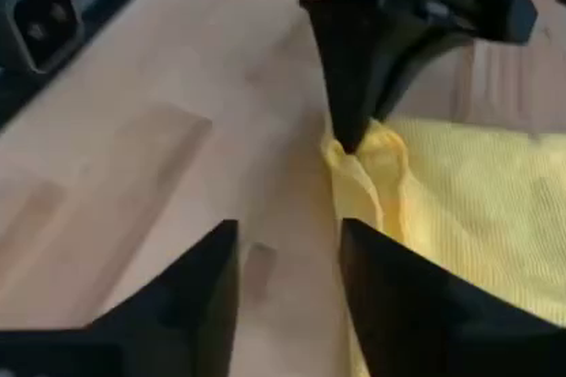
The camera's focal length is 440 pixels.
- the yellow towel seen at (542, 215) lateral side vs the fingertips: right
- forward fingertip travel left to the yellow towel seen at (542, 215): 10.6 cm
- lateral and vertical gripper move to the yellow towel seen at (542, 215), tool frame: 14.1 cm right, then 4.9 cm down
